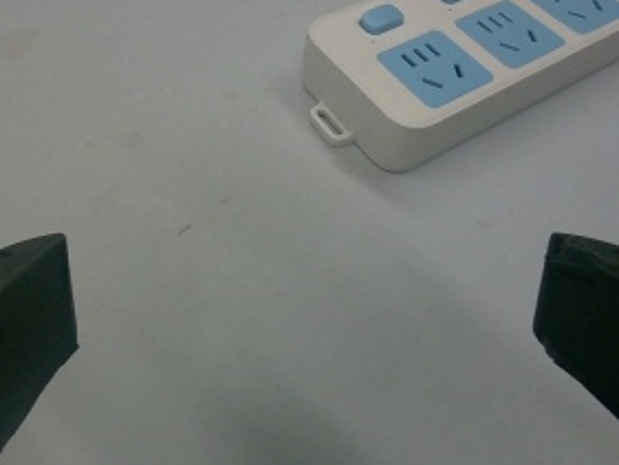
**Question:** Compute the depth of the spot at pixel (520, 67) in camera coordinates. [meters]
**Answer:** Approx. 0.197 m.

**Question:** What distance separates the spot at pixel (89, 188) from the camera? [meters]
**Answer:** Approx. 0.180 m.

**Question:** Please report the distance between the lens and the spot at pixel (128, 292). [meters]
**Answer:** Approx. 0.161 m.

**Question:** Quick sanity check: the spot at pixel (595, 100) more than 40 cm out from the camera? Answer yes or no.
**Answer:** No.

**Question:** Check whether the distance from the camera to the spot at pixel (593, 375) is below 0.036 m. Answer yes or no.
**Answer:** No.

